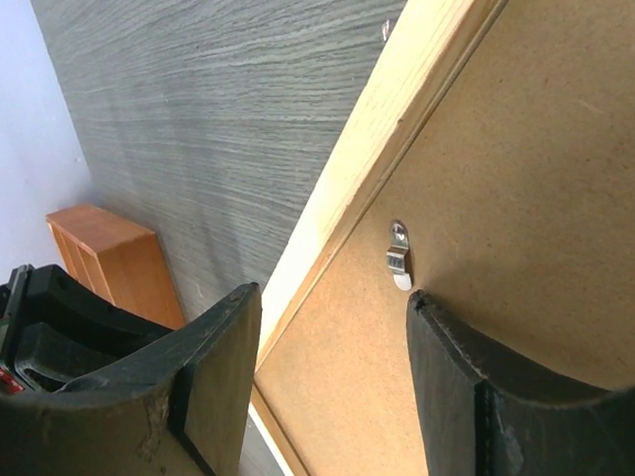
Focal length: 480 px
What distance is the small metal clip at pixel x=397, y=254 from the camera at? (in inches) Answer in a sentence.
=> The distance from the camera to the small metal clip at pixel x=397, y=254 is 6 inches.
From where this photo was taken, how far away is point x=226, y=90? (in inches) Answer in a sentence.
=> Point x=226, y=90 lies at roughly 9 inches from the camera.
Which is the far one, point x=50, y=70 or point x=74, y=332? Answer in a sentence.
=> From the camera's viewpoint, the farther of point x=50, y=70 and point x=74, y=332 is point x=50, y=70.
